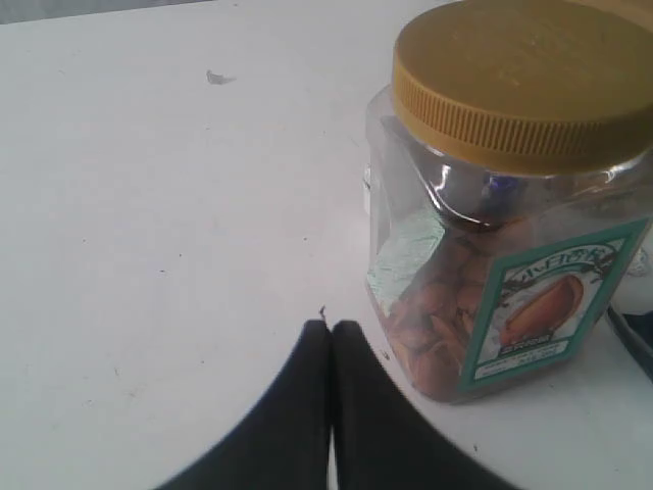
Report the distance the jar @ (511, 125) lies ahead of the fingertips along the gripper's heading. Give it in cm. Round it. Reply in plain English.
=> Along the gripper's pointing direction, the jar @ (511, 125) lies ahead of the fingertips by 4 cm.
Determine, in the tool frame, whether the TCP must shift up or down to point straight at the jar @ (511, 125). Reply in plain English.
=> To aim directly at the jar @ (511, 125), the end effector must shift, in its own frame, up.
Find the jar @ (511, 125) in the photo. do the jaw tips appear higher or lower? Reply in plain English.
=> The jaw tips are lower in the photo.
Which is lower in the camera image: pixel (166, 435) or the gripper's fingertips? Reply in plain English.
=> Pixel (166, 435) is lower in the camera image.
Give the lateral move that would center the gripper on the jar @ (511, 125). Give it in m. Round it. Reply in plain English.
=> To be in line with the jar @ (511, 125), the fingertips should slide 0.05 m right.
